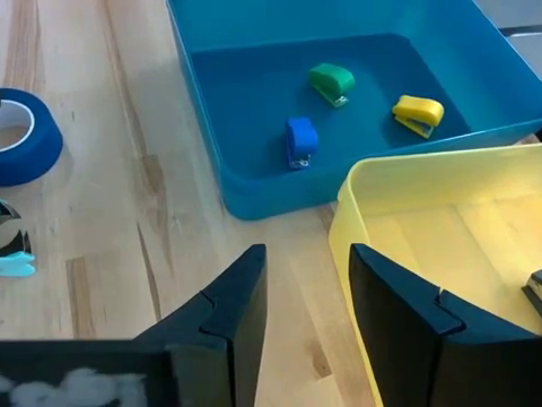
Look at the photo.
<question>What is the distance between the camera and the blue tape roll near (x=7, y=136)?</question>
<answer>~25.1 cm</answer>
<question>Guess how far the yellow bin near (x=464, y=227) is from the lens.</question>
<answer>~27.5 cm</answer>
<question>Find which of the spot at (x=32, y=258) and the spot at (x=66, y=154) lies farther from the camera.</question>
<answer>the spot at (x=66, y=154)</answer>
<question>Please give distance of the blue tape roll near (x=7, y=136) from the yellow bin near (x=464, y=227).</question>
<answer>~33.1 cm</answer>
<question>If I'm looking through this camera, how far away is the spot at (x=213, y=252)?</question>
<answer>~23.8 cm</answer>
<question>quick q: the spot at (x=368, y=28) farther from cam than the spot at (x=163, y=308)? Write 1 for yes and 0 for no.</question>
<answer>1</answer>
